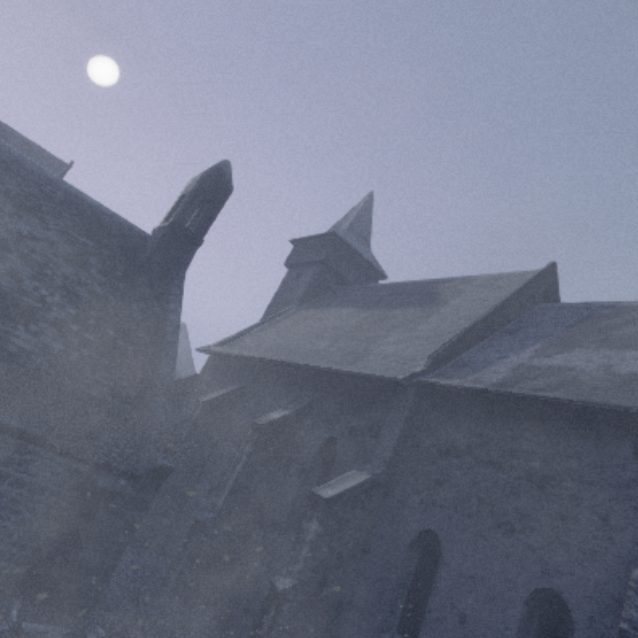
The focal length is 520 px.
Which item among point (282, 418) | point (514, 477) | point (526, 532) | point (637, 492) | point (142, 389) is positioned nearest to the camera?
point (637, 492)

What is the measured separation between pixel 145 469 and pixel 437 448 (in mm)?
6445

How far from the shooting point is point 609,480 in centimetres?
901

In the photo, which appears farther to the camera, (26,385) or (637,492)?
(26,385)

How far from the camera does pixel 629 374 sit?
10181mm

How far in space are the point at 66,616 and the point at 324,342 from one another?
10515 mm

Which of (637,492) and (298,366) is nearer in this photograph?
(637,492)

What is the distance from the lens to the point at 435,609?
1057cm

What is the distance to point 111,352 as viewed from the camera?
45.1 ft

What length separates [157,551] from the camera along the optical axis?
1864 centimetres

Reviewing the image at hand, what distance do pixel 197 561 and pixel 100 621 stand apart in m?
3.25

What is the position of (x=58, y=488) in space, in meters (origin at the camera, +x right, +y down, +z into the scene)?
(-5.02, 3.25, 11.39)

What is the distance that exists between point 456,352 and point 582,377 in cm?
396

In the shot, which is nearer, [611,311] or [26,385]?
[26,385]

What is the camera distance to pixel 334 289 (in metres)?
27.6

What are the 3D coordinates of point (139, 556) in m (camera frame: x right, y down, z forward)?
(-5.56, 7.43, 18.45)

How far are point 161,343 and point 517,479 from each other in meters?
9.83

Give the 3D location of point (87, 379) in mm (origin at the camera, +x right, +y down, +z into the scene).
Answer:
(-5146, 1269, 12697)

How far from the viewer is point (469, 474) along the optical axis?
1133 centimetres

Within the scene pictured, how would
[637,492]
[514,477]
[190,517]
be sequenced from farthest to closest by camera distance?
1. [190,517]
2. [514,477]
3. [637,492]

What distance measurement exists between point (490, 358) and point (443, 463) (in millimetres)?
3101

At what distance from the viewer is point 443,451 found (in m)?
12.2

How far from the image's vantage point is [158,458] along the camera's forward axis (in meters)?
12.2
